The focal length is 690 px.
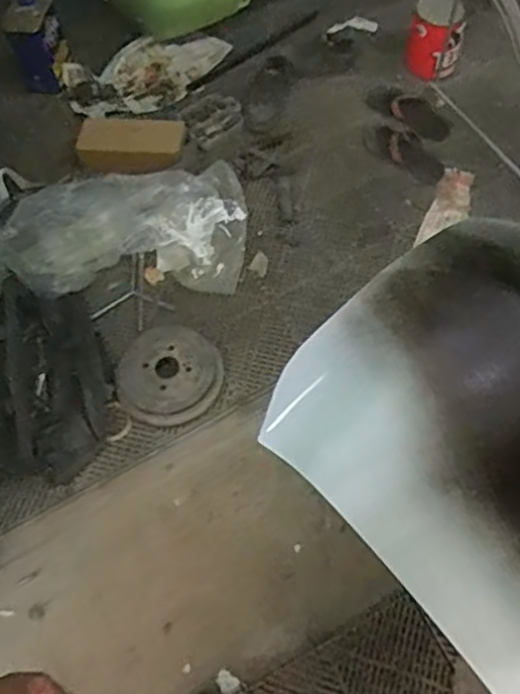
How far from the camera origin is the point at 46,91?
2.040 metres

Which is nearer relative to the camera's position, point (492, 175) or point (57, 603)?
point (57, 603)

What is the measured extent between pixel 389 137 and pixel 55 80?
101.4 centimetres

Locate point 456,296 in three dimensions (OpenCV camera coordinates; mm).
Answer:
(189, -49, 652)

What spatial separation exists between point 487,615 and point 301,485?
871mm

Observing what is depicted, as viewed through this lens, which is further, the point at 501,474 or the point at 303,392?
the point at 303,392

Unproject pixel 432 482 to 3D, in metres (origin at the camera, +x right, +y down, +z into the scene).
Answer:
(0.168, 0.131, 0.671)

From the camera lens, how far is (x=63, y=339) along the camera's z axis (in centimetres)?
166.4

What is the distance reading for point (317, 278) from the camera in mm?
1755

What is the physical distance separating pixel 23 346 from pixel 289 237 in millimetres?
715

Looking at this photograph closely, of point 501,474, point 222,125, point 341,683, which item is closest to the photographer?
point 501,474

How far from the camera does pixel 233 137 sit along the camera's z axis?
76.54 inches

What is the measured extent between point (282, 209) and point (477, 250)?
1290mm

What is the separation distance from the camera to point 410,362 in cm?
68.1

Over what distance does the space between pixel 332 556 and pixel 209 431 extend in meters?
0.383

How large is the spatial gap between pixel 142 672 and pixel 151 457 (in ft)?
1.364

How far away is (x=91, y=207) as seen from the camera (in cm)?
175.4

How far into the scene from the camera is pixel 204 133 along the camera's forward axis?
6.359ft

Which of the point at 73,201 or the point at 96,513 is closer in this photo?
the point at 96,513

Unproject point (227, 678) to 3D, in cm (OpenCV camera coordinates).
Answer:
(-6.1, 63.5, 139.9)

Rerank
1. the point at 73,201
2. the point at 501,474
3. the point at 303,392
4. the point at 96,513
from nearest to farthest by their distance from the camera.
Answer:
the point at 501,474 → the point at 303,392 → the point at 96,513 → the point at 73,201

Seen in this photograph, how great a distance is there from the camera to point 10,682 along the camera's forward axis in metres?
0.718

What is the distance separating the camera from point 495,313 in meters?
0.631
